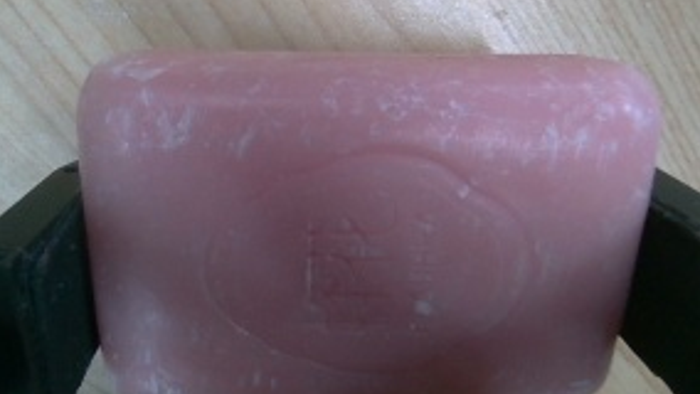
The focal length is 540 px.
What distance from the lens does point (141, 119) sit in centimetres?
6.2

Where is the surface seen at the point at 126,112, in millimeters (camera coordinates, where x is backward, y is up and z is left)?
(-61, 10, 26)

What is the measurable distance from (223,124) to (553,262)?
0.046 meters

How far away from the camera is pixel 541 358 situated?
0.255 feet

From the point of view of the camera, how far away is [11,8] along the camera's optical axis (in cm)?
9.5

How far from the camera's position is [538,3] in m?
0.104

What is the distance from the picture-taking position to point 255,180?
0.213 feet

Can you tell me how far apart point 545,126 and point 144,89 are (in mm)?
48

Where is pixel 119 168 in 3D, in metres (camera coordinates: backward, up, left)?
(-0.064, 0.003, 0.028)

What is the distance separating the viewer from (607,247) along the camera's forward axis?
0.240ft

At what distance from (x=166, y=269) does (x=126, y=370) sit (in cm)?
1.7

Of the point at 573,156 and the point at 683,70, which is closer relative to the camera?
the point at 573,156

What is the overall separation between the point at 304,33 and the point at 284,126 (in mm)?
45

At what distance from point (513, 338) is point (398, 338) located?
0.053 ft

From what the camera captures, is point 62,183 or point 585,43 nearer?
point 62,183

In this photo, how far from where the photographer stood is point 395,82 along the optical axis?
6.4cm

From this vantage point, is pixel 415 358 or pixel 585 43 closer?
pixel 415 358

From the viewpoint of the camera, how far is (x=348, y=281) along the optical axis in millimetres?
71

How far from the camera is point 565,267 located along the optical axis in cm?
7.3

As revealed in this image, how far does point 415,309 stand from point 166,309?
3.3 cm

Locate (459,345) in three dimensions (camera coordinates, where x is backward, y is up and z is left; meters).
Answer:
(-0.076, -0.020, -0.015)
